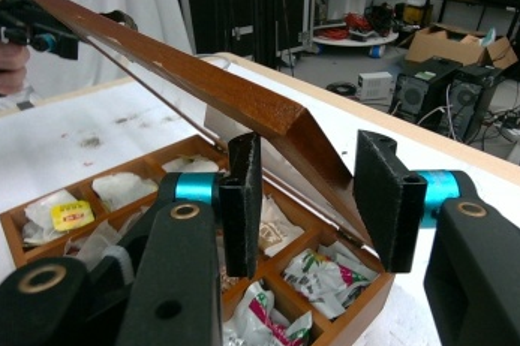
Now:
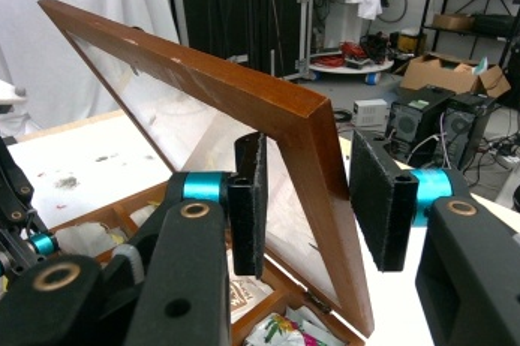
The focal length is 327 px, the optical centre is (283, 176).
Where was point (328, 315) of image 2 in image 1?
[361, 249]
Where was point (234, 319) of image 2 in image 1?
[272, 254]
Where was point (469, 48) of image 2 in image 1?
[477, 19]
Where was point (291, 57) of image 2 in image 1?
[295, 29]
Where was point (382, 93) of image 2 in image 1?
[387, 66]
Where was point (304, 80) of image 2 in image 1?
[307, 53]
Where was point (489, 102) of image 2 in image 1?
[496, 74]
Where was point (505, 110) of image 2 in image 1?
[511, 82]
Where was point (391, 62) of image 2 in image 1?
[396, 34]
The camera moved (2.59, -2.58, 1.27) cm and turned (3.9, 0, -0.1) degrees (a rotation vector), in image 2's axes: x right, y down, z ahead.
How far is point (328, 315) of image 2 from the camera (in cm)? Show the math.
Same point in image 1: (361, 249)
Lens distortion: small
Without the rotation = (361, 249) rotated by (-3.9, 0, 0.1) degrees = (362, 273)
Disparity in y = 273 - 315 = -42 px
Pixels from centre = 273 - 176 = 97 px
Depth = (focal length * move down - pixels from centre * move ahead) / disparity = (327 * (-2.58) - 97 * 1.27) / (-42) = (-843.66 - 123.19) / (-42) = -966.85 / (-42) = 23.0 cm
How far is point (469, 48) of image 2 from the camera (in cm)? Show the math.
Same point in image 1: (477, 19)
Lens distortion: small
Without the rotation = (477, 19) rotated by (-3.9, 0, 0.1) degrees = (472, 46)
Disparity in x = 472 - 469 = 3 px, too small to triangulate
Depth ~ 275.2 cm
